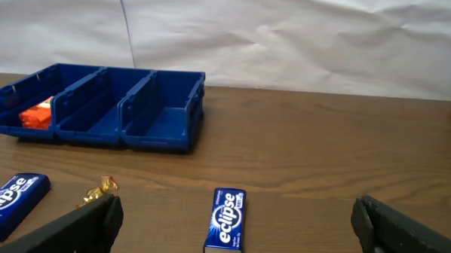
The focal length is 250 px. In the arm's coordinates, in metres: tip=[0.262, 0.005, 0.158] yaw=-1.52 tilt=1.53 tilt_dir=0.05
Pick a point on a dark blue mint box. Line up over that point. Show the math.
Dark blue mint box: at (227, 222)
Going straight down, the gripper lands: below the image
Offset right in the image ≈ -0.009 m
Offset up in the image ≈ 0.097 m
Image right, in the arm's axes = (cos(yaw), sin(yaw)) = (cos(-1.52), sin(-1.52)) = (0.051, -0.999)
Image up, in the arm's axes = (-sin(yaw), cos(yaw)) = (0.999, 0.051)
Move = offset right × image right + offset up × image up = -0.009 × (0.051, -0.999) + 0.097 × (0.999, 0.051) = (0.096, 0.014) m
New position = tip + move = (0.262, 0.005) + (0.096, 0.014) = (0.358, 0.019) m
Distance to move = √(0.096² + 0.014²) = 0.097 m
Lined up to begin with (within 0.02 m)? 0.097 ≥ 0.02, so no
